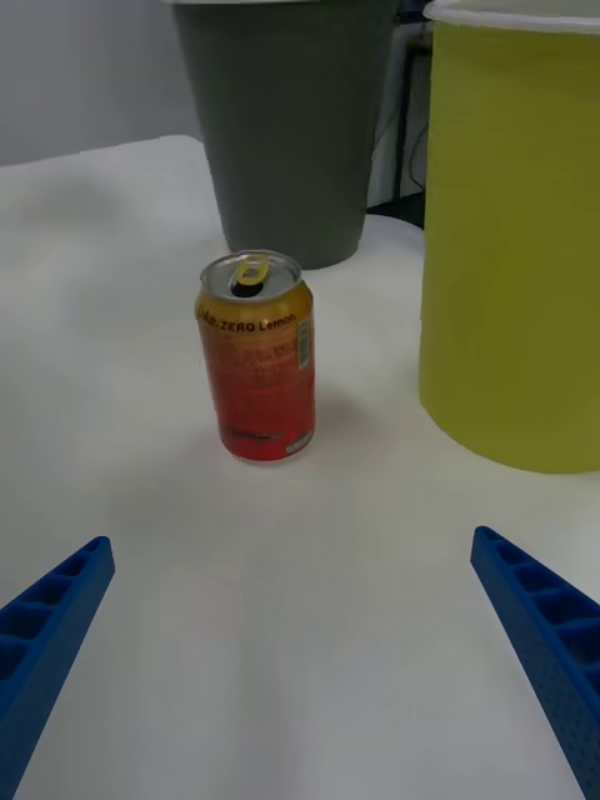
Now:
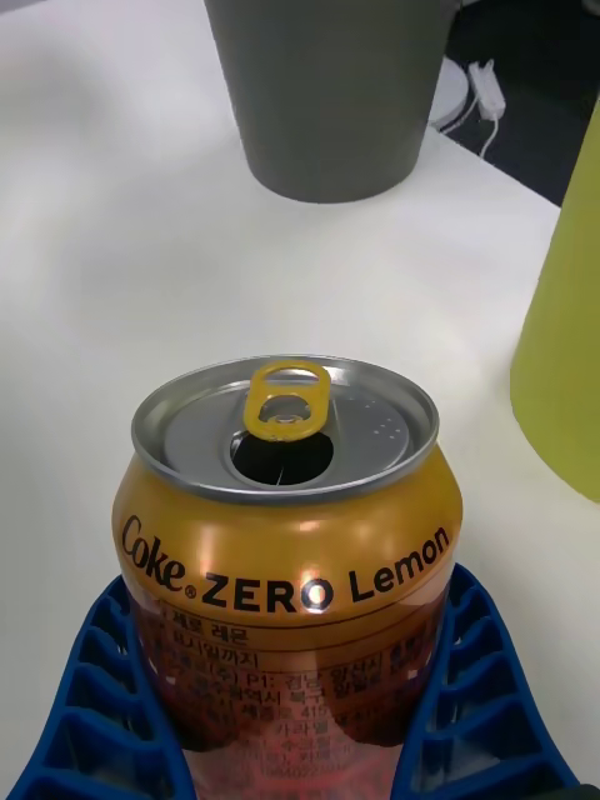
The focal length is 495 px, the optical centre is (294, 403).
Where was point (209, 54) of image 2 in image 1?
[205, 184]
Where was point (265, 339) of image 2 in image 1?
hidden
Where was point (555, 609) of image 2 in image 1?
[448, 531]
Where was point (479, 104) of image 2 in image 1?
hidden
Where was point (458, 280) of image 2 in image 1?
[384, 321]
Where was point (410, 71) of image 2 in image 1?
[344, 177]
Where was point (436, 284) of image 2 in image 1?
[367, 323]
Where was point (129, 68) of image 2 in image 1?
[141, 190]
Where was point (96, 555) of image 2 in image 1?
[66, 491]
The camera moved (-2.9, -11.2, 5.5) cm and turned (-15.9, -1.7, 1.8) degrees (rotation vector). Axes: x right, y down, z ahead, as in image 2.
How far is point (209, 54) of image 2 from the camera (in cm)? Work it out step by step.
Match in image 1: (205, 184)
Lens distortion: too large to triangulate
Depth by eye ~ 59.7 cm
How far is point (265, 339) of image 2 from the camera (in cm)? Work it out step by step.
Match in image 1: hidden, so can't triangulate
Depth by eye ~ 34.8 cm
